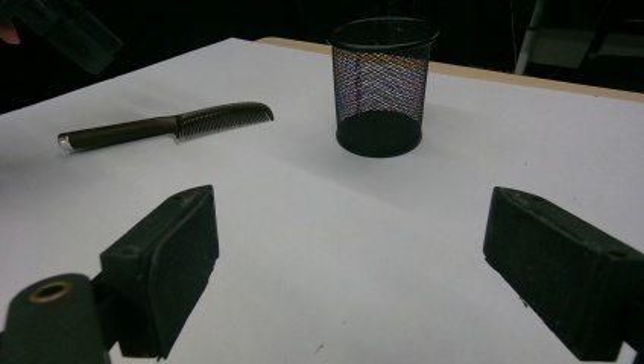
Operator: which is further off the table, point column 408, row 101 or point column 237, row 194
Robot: Point column 408, row 101
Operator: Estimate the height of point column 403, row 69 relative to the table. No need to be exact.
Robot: 0.08 m
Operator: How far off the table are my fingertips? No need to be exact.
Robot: 0.10 m
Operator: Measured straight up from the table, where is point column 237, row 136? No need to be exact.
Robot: 0.00 m
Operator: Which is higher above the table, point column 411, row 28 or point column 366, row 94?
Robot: Point column 411, row 28
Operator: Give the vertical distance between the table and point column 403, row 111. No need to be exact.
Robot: 0.04 m
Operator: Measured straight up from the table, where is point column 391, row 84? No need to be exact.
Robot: 0.07 m
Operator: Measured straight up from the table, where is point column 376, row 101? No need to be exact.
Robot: 0.05 m
